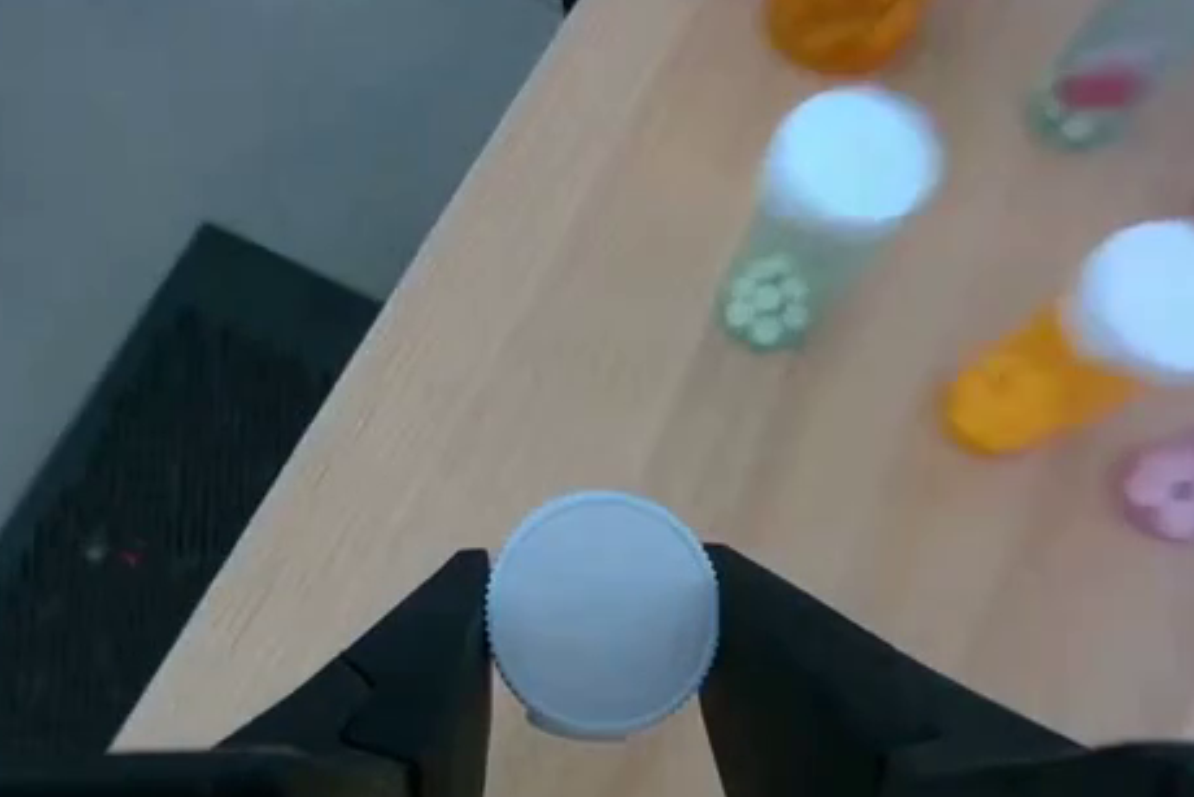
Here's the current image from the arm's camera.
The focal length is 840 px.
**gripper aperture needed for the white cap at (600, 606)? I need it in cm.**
I'd put it at 2.5 cm.

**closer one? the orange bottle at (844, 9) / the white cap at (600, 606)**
The white cap, it seems.

